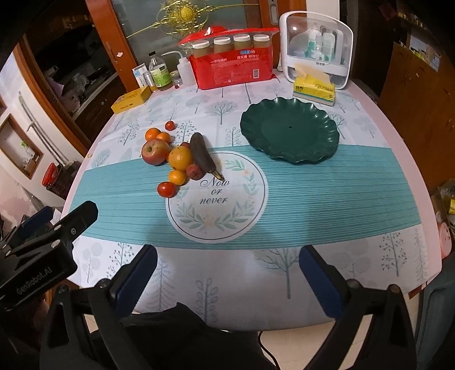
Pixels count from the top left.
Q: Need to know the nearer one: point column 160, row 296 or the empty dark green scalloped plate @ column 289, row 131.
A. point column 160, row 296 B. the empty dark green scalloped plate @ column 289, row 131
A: A
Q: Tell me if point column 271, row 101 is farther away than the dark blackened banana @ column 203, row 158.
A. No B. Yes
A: B
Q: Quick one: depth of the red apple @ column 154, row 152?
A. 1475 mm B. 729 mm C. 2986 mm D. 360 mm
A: D
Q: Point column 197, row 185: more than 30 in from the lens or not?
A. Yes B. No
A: B
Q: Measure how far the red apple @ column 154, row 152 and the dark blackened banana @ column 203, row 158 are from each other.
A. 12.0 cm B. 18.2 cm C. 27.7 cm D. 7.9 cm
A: A
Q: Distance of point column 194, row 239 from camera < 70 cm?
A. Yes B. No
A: A
